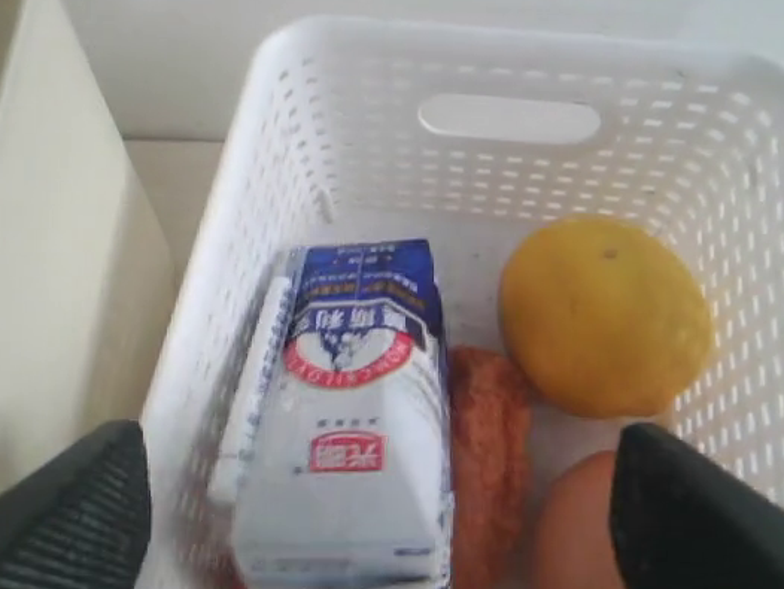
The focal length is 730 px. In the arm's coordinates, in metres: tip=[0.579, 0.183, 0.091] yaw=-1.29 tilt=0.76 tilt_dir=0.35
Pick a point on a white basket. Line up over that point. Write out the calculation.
White basket: pixel (701, 154)
Where the gripper would land: (392, 504)
Gap right in the image ~ 0.090 m
Gap up in the image ~ 0.101 m
Image right, in the arm's axes = (cos(yaw), sin(yaw)) = (cos(-1.29), sin(-1.29)) = (0.277, -0.961)
Image up, in the arm's axes = (-sin(yaw), cos(yaw)) = (0.961, 0.277)
Move = gap right * image right + gap up * image up = 0.090 * (0.277, -0.961) + 0.101 * (0.961, 0.277) = (0.122, -0.059) m
New position = tip + move = (0.579, 0.183) + (0.122, -0.059) = (0.701, 0.124) m
Distance to move = sqrt(0.122**2 + (-0.059)**2) = 0.136 m
Lined up to begin with (within 0.02 m)? 0.136 >= 0.02, so no
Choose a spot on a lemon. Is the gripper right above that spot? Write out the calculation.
Lemon: pixel (605, 313)
Where the gripper would land: (392, 504)
Gap right in the image ~ 0.058 m
Gap up in the image ~ 0.052 m
Image right, in the arm's axes = (cos(yaw), sin(yaw)) = (cos(-1.29), sin(-1.29)) = (0.277, -0.961)
Image up, in the arm's axes = (-sin(yaw), cos(yaw)) = (0.961, 0.277)
Move = gap right * image right + gap up * image up = 0.058 * (0.277, -0.961) + 0.052 * (0.961, 0.277) = (0.066, -0.041) m
New position = tip + move = (0.579, 0.183) + (0.066, -0.041) = (0.645, 0.142) m
Distance to move = sqrt(0.066**2 + (-0.041)**2) = 0.078 m
Lined up (within 0.02 m)? 0.078 >= 0.02, so no
